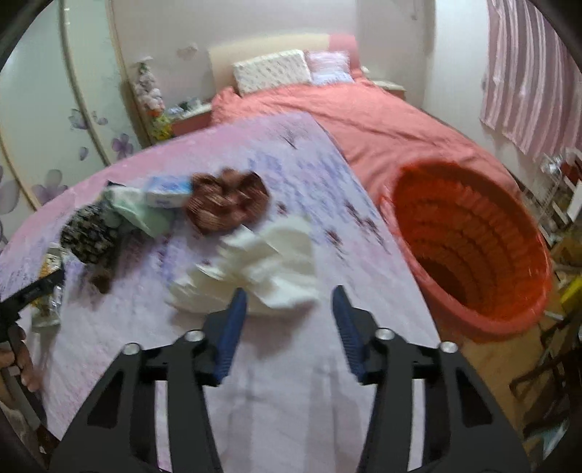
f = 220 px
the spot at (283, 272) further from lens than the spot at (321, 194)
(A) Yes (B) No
B
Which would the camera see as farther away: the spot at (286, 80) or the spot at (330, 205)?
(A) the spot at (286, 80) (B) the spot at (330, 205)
A
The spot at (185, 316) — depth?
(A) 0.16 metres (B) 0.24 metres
A
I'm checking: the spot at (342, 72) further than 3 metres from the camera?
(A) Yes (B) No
B
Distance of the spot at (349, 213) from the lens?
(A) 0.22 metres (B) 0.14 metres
A
